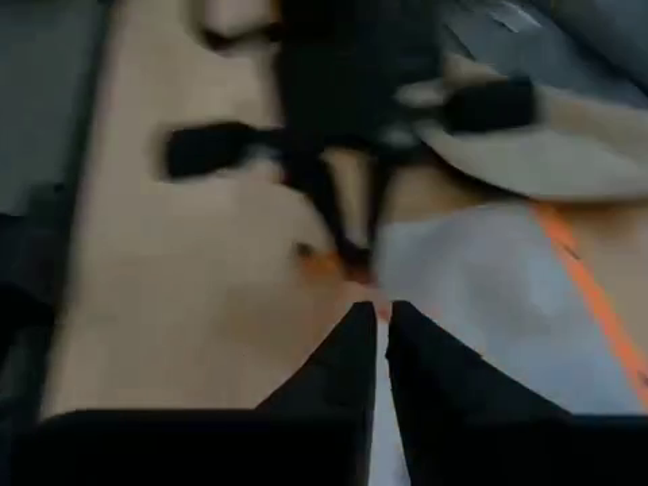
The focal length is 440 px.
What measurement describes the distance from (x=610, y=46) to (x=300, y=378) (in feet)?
1.86

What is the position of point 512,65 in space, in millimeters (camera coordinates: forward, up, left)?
(481, 198, -210)

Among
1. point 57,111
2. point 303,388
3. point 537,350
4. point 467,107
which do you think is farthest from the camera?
point 57,111

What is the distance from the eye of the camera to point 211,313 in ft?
1.04

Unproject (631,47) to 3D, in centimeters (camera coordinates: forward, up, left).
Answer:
(44.9, 20.6, -32.4)

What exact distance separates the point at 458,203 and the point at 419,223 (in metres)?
0.04

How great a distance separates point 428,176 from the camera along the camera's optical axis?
393 mm

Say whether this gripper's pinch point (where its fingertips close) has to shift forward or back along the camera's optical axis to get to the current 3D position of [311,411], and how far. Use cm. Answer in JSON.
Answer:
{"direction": "back", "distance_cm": 5.2}

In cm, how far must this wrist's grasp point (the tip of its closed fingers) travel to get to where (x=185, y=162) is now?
14.4

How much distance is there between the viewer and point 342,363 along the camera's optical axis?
7.0 cm

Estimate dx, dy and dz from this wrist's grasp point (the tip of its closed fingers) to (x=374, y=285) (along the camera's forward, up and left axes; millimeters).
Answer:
(229, -14, -26)

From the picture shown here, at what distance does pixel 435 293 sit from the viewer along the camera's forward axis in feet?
1.10

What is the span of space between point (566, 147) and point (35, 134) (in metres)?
0.47

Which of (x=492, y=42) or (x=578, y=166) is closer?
(x=578, y=166)

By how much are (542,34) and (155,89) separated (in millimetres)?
445

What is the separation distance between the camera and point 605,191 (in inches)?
14.00

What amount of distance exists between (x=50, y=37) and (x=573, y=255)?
55.7 cm

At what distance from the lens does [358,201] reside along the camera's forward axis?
366 millimetres

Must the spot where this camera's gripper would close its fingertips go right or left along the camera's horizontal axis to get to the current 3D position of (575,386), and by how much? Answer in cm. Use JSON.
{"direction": "right", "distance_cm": 16.2}

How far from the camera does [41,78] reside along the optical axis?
1.430 feet

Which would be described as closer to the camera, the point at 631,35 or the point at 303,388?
the point at 303,388

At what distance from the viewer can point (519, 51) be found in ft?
1.62

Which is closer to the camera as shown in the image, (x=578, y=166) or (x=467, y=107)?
(x=467, y=107)

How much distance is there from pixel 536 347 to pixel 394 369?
26.6 cm

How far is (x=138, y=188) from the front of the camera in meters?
0.37

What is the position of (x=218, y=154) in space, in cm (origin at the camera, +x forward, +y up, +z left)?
(21.3, 4.3, 5.1)

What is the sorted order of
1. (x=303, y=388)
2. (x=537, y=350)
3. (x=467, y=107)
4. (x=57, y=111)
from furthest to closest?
1. (x=57, y=111)
2. (x=537, y=350)
3. (x=467, y=107)
4. (x=303, y=388)
